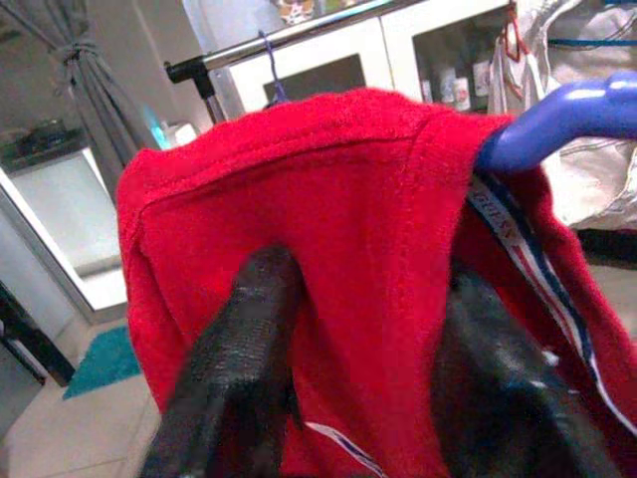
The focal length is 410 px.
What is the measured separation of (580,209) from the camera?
0.642 meters

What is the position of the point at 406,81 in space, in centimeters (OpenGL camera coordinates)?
(20.4, 37.7, -96.6)

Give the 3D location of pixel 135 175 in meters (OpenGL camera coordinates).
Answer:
(-0.049, 0.017, -0.108)

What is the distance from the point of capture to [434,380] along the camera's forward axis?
73 mm

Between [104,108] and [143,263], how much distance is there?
129.0 centimetres

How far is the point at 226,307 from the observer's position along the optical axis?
80 millimetres

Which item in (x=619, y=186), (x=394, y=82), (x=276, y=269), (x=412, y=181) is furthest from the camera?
(x=394, y=82)

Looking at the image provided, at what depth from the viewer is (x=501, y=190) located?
2.75 inches

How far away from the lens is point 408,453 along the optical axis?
8.6 cm

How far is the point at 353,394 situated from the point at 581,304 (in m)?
0.054

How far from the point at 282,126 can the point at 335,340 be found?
0.048 metres

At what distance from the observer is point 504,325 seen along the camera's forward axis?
7.2cm

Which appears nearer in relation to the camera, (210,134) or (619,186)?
(210,134)

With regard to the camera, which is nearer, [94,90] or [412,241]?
[412,241]

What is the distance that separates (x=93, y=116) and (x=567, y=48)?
3.955 feet

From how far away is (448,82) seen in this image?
1.037m

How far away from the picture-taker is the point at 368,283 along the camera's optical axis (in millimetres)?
77

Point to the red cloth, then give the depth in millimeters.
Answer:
(328, 179), 77 millimeters
